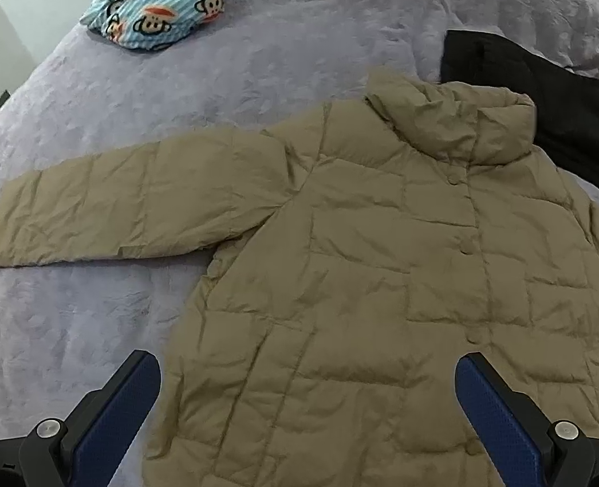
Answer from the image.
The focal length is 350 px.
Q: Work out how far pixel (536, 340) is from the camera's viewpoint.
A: It's 28.9cm away.
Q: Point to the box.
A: I'd need a view that shows the box, and this one doesn't.
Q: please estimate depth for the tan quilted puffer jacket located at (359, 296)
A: About 32.0cm.
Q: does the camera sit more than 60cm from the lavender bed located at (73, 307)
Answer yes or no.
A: no
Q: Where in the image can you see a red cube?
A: I can't see the red cube here.
